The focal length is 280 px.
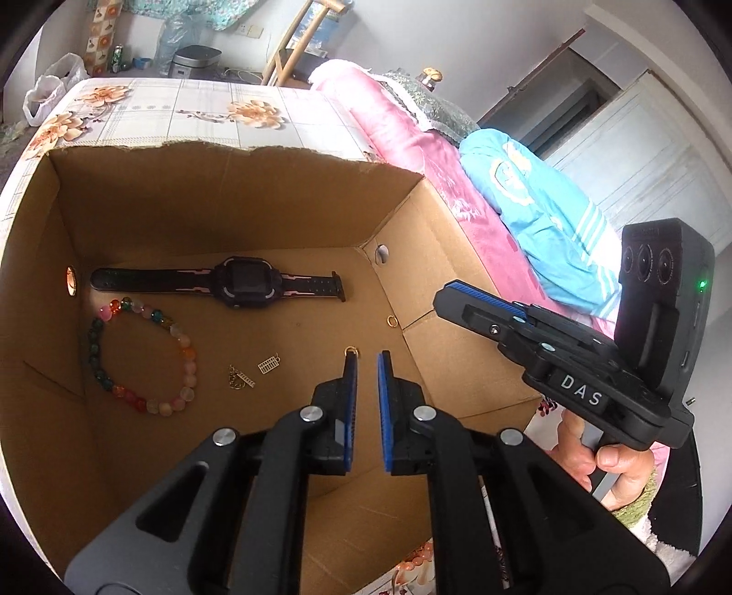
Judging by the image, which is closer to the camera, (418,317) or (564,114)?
(418,317)

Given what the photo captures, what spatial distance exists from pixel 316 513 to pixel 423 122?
75.7 cm

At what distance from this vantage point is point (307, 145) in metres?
0.371

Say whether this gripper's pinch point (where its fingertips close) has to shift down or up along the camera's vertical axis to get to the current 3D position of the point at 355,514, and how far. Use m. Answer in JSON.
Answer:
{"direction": "down", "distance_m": 0.093}

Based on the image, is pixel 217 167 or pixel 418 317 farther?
pixel 418 317

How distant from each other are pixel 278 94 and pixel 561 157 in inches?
105.67

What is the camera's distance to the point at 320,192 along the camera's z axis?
0.679 feet

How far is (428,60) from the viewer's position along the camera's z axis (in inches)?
62.92

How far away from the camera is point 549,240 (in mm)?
547

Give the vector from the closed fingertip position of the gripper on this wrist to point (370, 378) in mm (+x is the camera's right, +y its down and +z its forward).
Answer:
(3, 41, 108)

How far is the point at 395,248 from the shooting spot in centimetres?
28.0

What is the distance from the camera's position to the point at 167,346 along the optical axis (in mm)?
155

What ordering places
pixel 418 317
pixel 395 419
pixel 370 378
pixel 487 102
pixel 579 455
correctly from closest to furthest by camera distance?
pixel 395 419 < pixel 579 455 < pixel 370 378 < pixel 418 317 < pixel 487 102

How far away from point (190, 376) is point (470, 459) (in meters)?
0.174

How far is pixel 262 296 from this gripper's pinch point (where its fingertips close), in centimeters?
11.4

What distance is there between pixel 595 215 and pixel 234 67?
6.643 feet

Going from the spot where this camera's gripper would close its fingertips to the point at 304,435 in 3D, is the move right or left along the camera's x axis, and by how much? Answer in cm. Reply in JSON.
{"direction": "left", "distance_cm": 1.8}

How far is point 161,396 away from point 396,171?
0.246m

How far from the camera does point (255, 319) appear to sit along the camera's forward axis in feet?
0.680

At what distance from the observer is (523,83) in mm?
1586

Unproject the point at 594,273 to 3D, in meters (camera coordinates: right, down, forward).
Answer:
(0.572, -0.046, 0.542)

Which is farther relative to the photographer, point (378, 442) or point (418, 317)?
point (418, 317)

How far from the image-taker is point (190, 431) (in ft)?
0.455

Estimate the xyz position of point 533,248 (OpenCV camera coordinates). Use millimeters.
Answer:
(386, -100, 571)

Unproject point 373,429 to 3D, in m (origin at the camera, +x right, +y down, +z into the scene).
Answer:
(0.004, 0.114, 0.215)

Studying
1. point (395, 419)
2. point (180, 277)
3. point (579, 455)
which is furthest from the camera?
point (180, 277)

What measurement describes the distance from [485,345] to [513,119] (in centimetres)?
343.0
